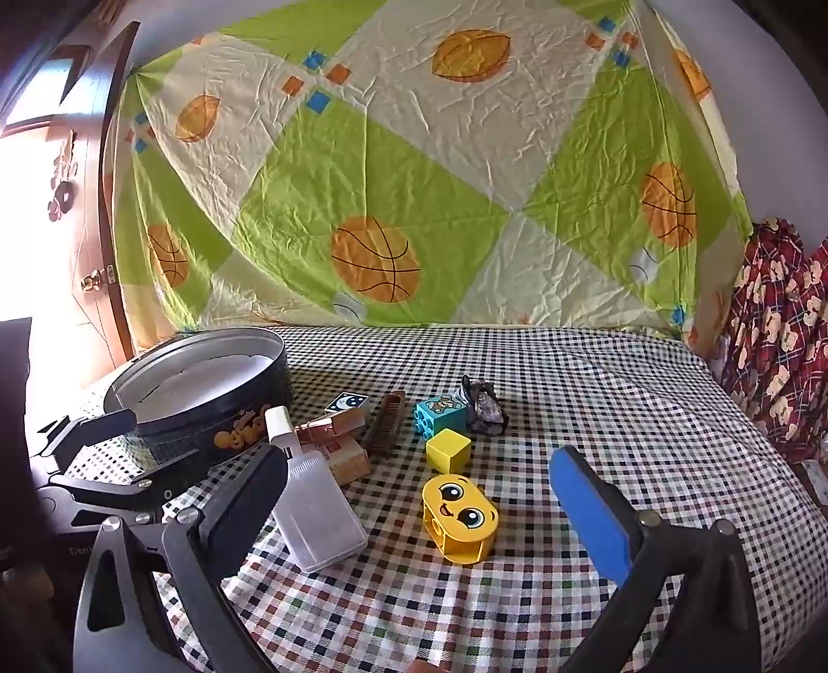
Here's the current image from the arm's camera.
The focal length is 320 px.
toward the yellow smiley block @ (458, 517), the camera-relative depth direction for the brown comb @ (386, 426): closer
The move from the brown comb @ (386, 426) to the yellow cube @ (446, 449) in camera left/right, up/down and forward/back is 54 mm right, 9 mm down and 51 mm back.
